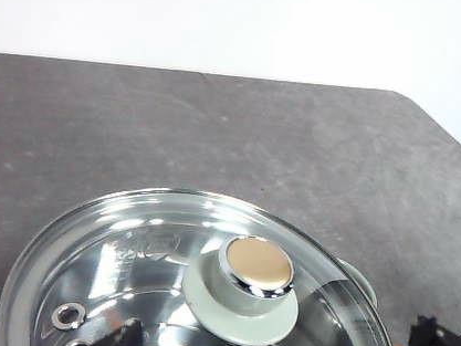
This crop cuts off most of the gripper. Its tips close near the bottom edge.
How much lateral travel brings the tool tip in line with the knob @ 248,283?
1.6 centimeters left

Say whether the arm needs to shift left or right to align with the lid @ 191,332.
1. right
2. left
2.

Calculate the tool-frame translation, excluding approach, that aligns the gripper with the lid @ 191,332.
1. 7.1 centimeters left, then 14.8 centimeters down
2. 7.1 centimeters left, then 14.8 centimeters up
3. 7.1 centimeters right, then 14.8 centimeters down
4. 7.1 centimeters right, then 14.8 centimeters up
1.

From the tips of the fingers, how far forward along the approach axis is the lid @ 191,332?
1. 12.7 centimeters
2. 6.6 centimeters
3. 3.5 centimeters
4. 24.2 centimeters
4.

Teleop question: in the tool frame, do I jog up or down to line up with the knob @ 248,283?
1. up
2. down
2.

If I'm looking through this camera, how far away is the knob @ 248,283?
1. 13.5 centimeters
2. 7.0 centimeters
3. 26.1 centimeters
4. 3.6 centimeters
3.

